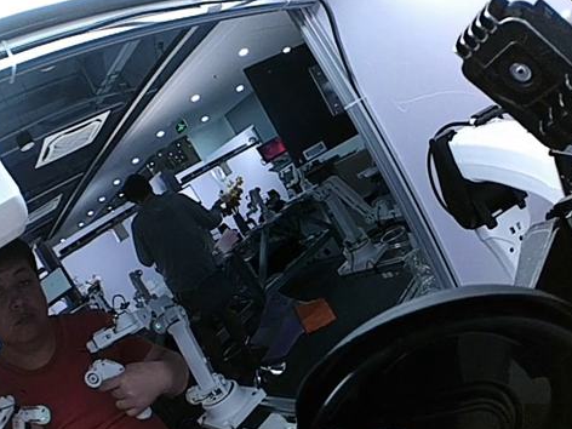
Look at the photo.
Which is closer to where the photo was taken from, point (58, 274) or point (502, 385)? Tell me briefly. That's point (502, 385).
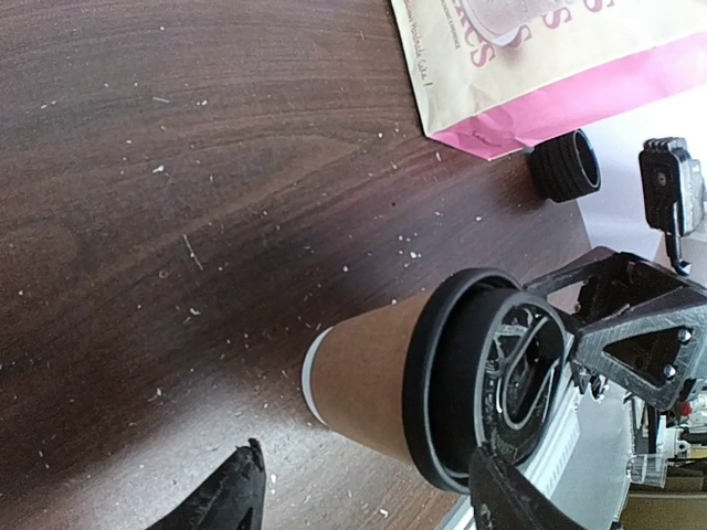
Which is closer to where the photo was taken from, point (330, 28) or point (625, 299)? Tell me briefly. That's point (625, 299).
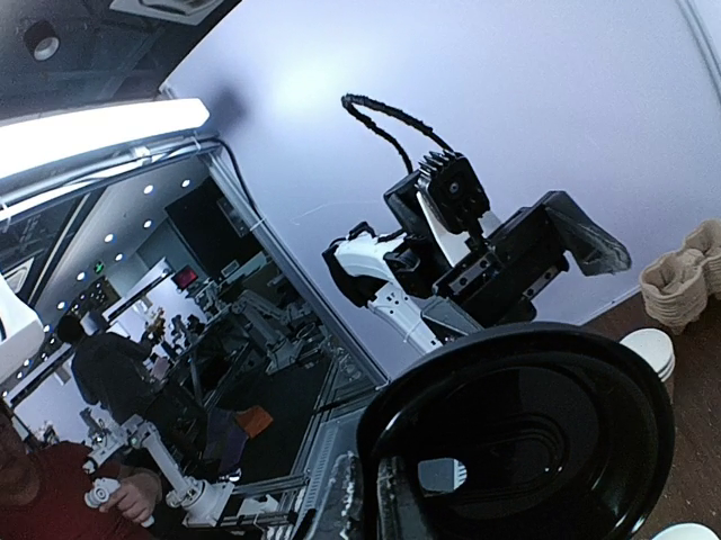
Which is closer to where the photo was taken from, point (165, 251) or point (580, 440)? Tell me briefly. That's point (580, 440).
